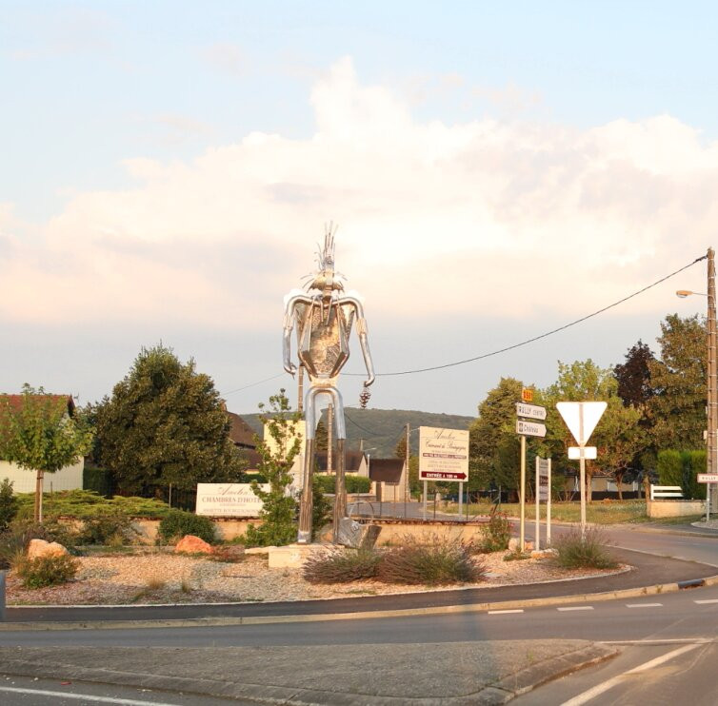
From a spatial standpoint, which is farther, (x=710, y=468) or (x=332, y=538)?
(x=710, y=468)

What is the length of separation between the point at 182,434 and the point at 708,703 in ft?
126

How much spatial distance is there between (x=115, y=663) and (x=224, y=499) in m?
20.4

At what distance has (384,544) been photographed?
85.4 ft

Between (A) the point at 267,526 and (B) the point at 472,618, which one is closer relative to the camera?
(B) the point at 472,618

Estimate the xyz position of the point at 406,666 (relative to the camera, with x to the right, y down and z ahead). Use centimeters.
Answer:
(39, 261, 888)

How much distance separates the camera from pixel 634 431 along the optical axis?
68438 millimetres

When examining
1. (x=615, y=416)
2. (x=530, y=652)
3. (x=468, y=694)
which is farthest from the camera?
(x=615, y=416)

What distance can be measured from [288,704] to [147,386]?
3862cm

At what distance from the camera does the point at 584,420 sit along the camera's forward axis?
63.1 ft

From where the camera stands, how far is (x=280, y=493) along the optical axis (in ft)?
76.5

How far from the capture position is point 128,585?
61.3ft

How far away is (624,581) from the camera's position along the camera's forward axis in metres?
17.8

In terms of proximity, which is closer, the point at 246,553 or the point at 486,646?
the point at 486,646

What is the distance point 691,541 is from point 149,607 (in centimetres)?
1736

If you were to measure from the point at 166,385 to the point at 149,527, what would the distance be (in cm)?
1802

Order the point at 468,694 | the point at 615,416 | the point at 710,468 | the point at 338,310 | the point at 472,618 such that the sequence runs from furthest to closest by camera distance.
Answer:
the point at 615,416, the point at 710,468, the point at 338,310, the point at 472,618, the point at 468,694

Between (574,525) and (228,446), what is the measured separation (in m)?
17.4

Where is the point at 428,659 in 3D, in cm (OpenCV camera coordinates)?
(60, 265, 921)

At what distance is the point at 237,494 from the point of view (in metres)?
29.8

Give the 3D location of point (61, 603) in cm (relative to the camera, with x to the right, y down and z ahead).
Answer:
(-478, 403, 1714)

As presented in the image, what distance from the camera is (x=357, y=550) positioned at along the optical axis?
19172 mm

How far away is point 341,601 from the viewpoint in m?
16.5
